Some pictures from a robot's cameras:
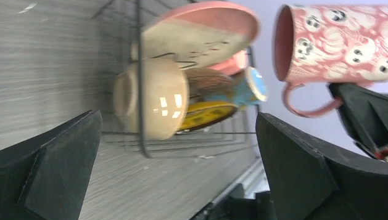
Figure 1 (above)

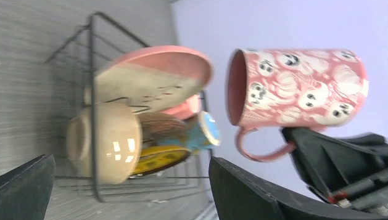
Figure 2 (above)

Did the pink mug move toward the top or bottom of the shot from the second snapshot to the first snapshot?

top

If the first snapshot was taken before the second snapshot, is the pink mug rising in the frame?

no

